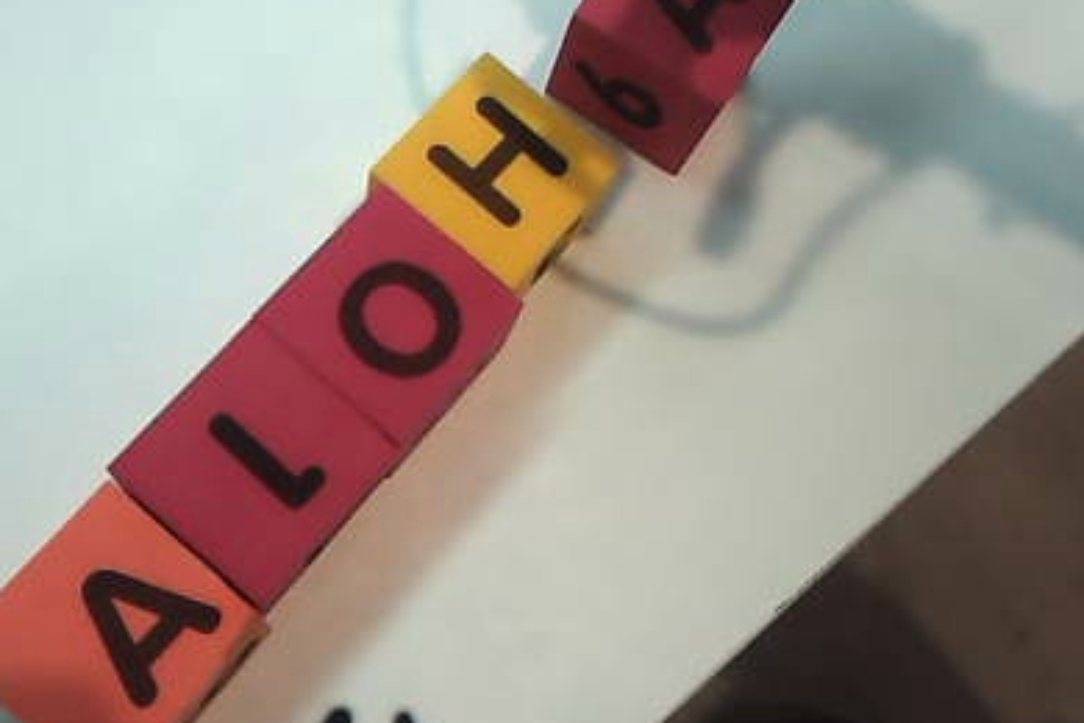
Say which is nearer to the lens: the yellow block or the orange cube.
the orange cube
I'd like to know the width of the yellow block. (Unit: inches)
2.0 inches
